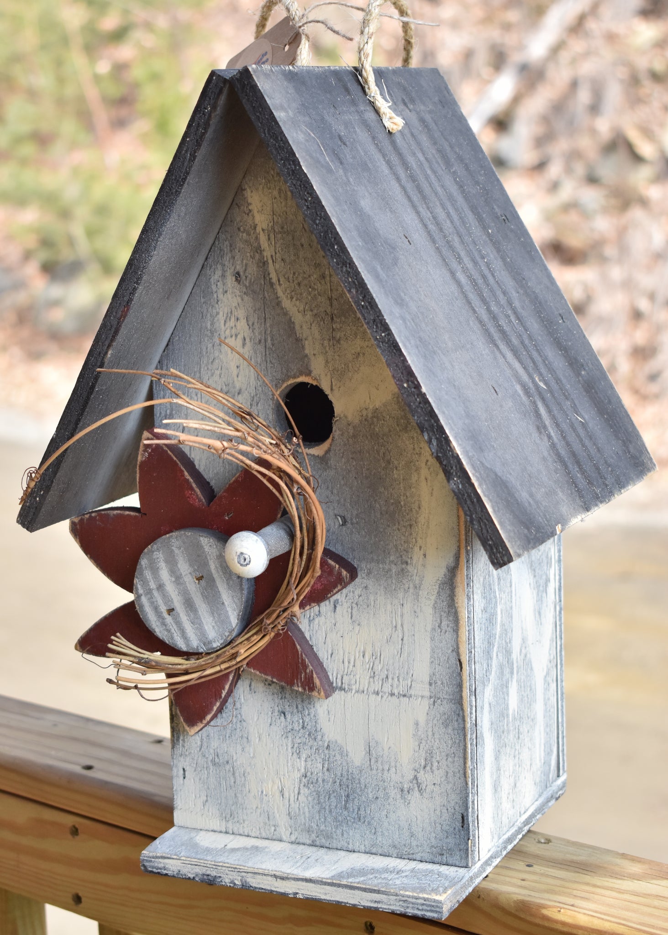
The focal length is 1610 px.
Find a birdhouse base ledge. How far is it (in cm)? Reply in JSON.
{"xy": [328, 868], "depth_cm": 60.5}
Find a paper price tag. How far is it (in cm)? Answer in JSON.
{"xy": [270, 47], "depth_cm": 61.9}
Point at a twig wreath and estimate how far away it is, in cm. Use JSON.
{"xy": [273, 473], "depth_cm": 58.0}
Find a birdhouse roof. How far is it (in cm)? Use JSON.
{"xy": [402, 291], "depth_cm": 55.8}
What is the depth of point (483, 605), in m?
0.600
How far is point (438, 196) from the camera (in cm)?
61.5
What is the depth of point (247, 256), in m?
0.613
